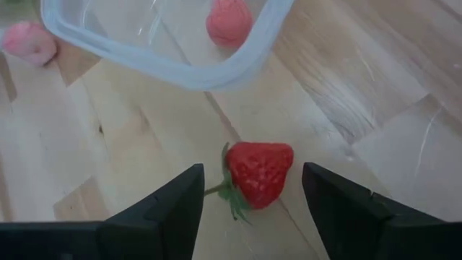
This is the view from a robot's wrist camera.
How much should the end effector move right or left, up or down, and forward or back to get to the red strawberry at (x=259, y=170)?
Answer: 0.1 cm right, 0.5 cm up and 0.7 cm back
